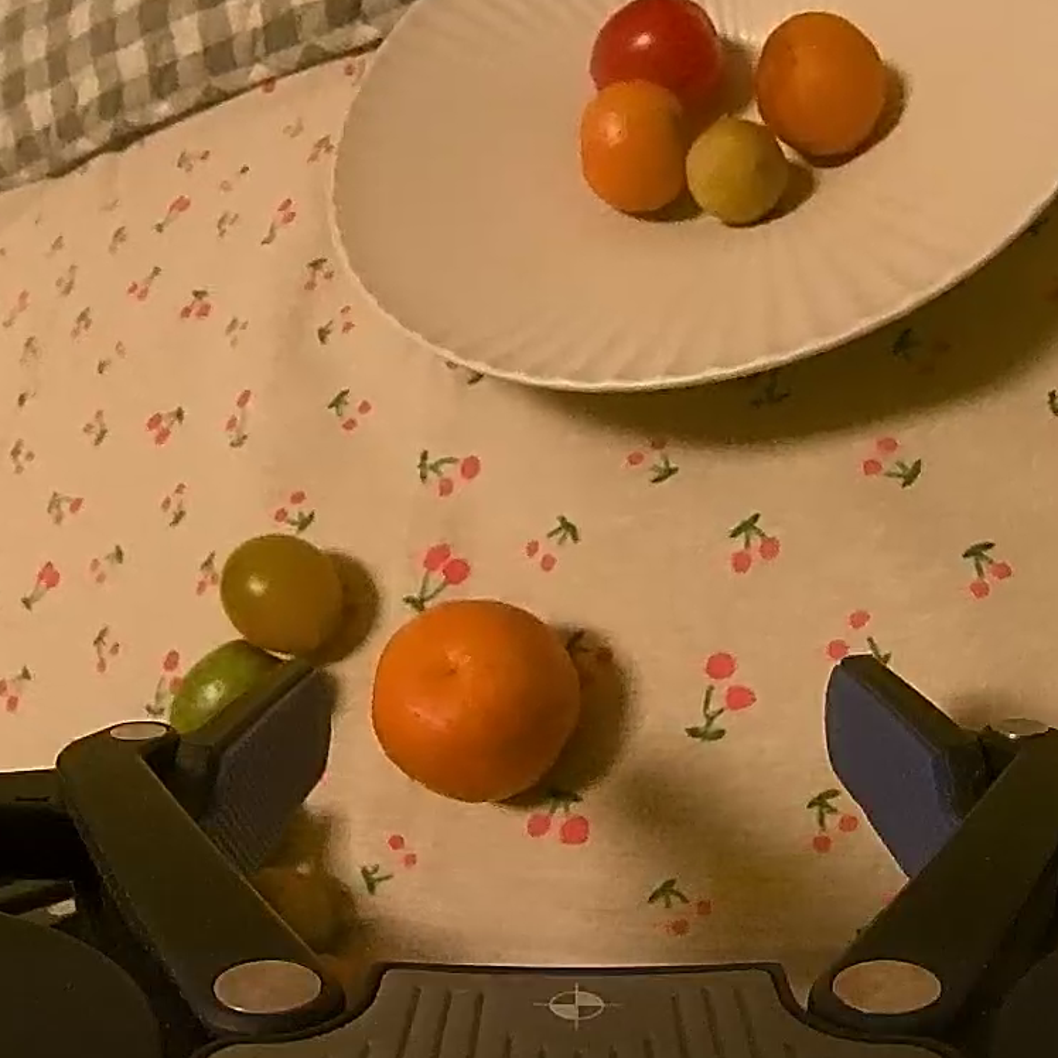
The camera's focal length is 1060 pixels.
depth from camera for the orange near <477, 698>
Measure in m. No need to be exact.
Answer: It's about 0.19 m away.
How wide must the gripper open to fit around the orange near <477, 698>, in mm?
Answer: Around 41 mm, I'd say.
